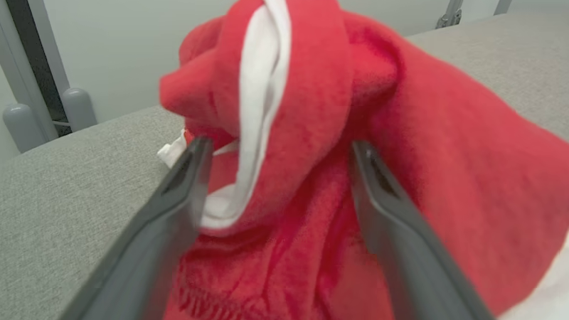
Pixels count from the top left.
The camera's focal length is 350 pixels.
Please report the distance between the lens and the spot at <427, 3>. Measure in centimetres. Return JSON. Answer: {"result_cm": 94.7}
I'd like to know the distance between the spot at <427, 3> and the spot at <8, 216>. Measure in centimetres. Return JSON. Answer: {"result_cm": 104.5}
Which one's further back, the spot at <564, 38> or the spot at <60, 213>? Return JSON. Answer: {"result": "spot at <564, 38>"}
How far is the spot at <534, 3> from me, looking through this camera? Measure in centimetres. Return JSON. Answer: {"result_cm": 90.0}
Please tell me the depth of the spot at <99, 112> as seen from the camera. Measure in centimetres. Return JSON. Answer: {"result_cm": 57.8}
Depth check: is the spot at <8, 216> in front of the spot at <5, 82> from the camera's point of view? Return JSON. Answer: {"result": true}
